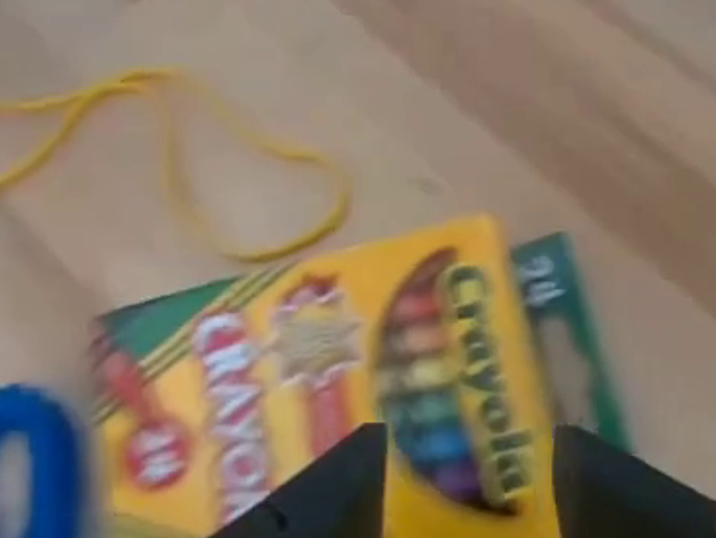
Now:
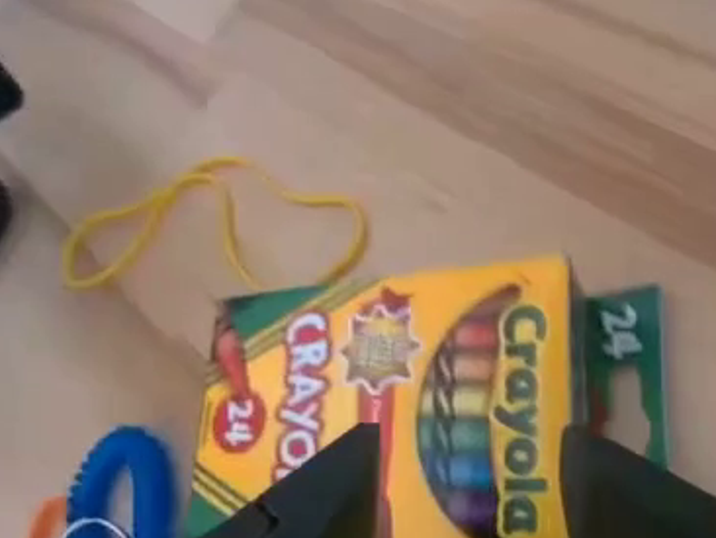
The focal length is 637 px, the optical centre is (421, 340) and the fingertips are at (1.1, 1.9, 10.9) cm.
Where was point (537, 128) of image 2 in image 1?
[529, 107]
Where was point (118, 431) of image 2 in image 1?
[7, 389]
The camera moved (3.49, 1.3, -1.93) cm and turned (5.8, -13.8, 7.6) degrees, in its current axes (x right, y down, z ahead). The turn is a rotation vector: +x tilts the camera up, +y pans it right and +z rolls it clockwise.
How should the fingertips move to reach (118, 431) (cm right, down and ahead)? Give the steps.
In image 1: (7, 389)
Lens distortion: small
Without the rotation = (7, 389) rotated by (-5.8, 13.8, -7.6) degrees = (207, 485)
Shift in x = 207 - 118 = 89 px
Pixels from centre = 207 - 421 = -214 px
Depth = (focal length * move right - pixels from centre * move ahead) / shift = (637 * 3.49 - (-214) * (-1.93)) / 89 = (2223.13 - 413.02) / 89 = 1810.11 / 89 = 20.3 cm
Right of the camera = (x - centre x) * depth / focal length = (118 - 421) * 20.3 / 637 = -9.7 cm
Down from the camera = (y - centre y) * depth / focal length = (431 - 340) * 20.3 / 637 = 2.9 cm
Offset = (right, down, depth) - fingertips = (-9.7, 2.9, 20.3) - (1.1, 1.9, 10.9) = (-10.8, 1.0, 9.4) cm
Would closing now pinch that exact spot? no
